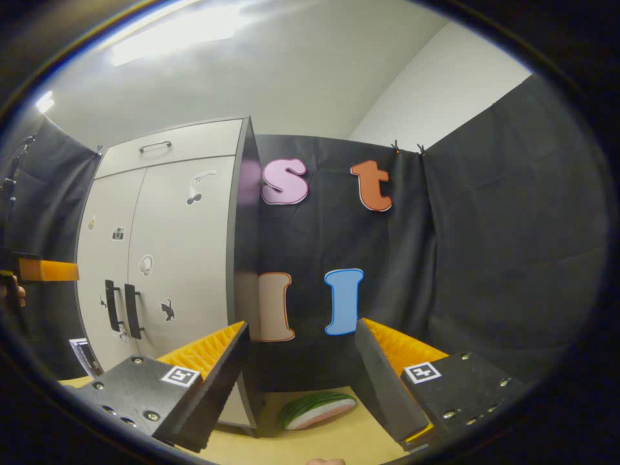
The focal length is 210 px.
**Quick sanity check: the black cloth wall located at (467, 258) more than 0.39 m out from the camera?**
Yes

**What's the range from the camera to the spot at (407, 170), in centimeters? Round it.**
Around 91 cm.

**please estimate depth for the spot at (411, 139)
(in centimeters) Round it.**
Roughly 108 cm from the viewpoint.

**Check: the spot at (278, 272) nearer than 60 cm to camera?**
No

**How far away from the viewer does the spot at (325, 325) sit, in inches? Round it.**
It's 28 in away.

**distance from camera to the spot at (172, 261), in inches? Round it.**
I'd estimate 14 in.

